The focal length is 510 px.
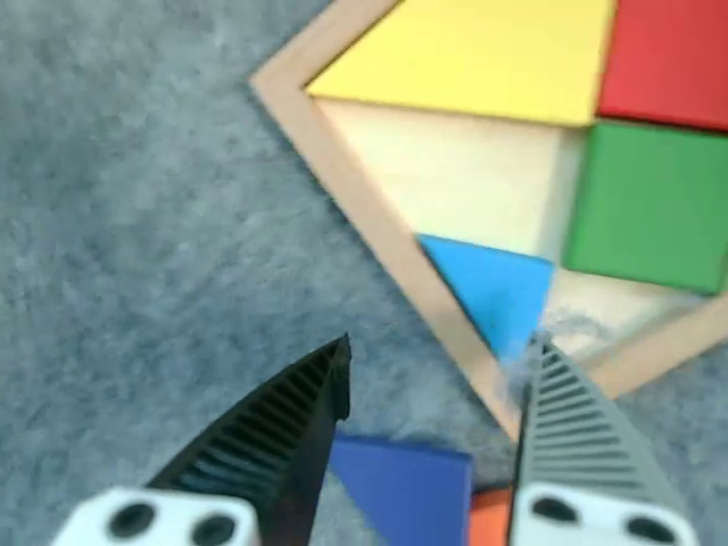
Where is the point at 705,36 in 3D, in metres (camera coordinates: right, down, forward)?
(0.076, -0.052, 0.113)

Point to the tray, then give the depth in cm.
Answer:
(341, 190), 13.6 cm

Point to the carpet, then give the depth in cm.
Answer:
[135,171], 15.4 cm

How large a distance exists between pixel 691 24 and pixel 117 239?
16.2 centimetres

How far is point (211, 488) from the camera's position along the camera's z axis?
0.273ft

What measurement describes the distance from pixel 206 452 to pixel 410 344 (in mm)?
73

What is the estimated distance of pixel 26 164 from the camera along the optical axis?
160 millimetres

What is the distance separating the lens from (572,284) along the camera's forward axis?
13.6 centimetres

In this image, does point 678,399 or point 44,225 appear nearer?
point 678,399

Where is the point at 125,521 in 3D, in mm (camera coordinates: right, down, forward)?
(-34, 36, 74)

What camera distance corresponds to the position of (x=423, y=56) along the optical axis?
0.408 ft

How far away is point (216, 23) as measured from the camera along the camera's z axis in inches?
5.53

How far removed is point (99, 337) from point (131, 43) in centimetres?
9.1

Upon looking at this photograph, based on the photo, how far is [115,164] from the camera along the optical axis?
0.155 m

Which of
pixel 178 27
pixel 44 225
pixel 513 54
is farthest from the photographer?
pixel 44 225

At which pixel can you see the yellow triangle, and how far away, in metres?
(478, 57), 0.122 metres

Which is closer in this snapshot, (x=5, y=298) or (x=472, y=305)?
(x=472, y=305)

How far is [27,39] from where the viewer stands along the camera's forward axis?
152 mm

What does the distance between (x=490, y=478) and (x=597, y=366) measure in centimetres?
4.8

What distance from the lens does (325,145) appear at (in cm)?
13.4
